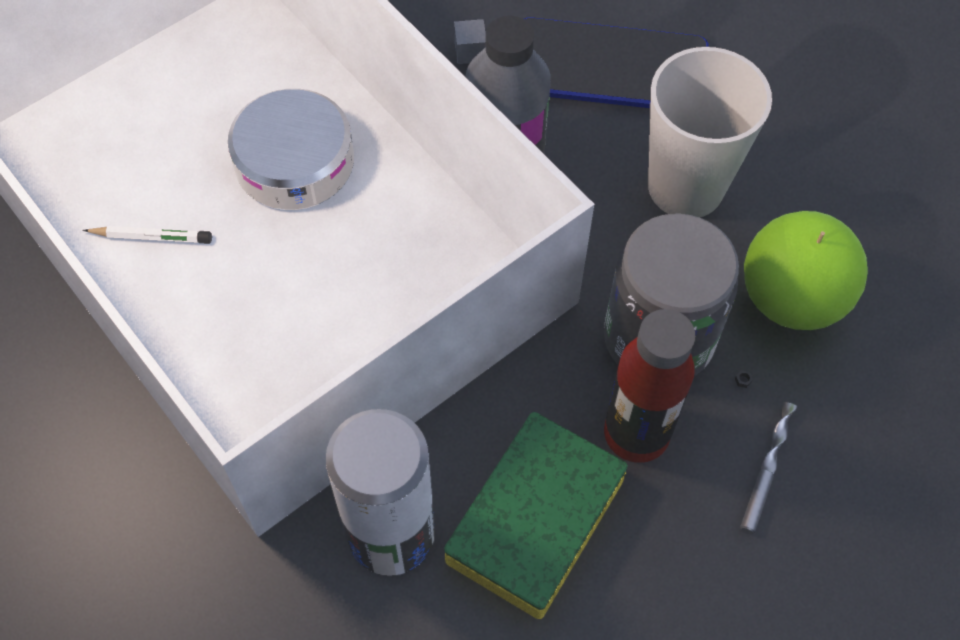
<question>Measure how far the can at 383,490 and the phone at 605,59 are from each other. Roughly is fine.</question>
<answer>about 43 cm</answer>
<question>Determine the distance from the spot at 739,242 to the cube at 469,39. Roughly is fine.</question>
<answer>about 25 cm</answer>
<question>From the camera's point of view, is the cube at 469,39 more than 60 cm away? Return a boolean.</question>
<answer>true</answer>
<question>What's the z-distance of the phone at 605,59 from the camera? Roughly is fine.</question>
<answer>about 91 cm</answer>
